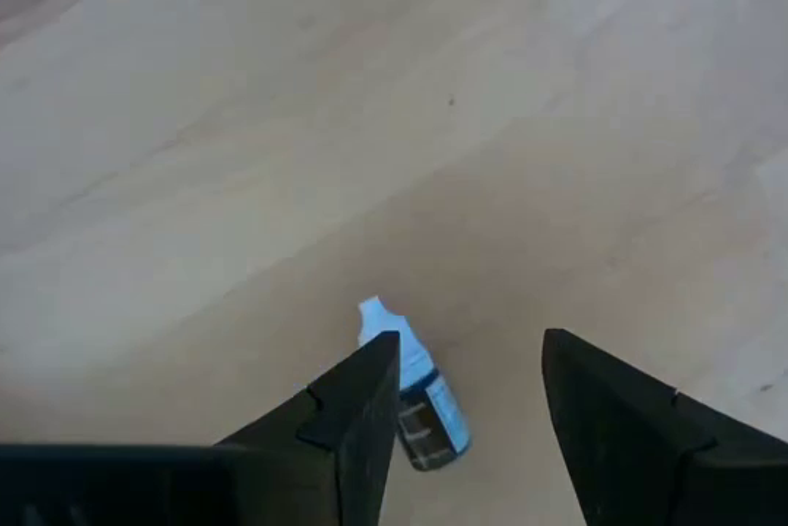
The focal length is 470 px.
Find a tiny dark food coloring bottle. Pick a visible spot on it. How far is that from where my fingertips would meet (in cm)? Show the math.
Where the fingertips would meet: pixel (458, 351), depth ≈ 11.0 cm
Tiny dark food coloring bottle: pixel (431, 421), depth ≈ 12.8 cm
Forward = object depth - fingertip depth = 12.8 - 11.0 = 1.8 cm
Right of the fingertips ≈ -0.6 cm
Down from the fingertips ≈ 2.2 cm
Distance = √(forward² + right² + down²) = √(1.8² + (-0.6)² + 2.2²) = 2.9 cm
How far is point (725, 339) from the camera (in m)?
0.147
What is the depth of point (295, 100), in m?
0.139
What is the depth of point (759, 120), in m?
0.147
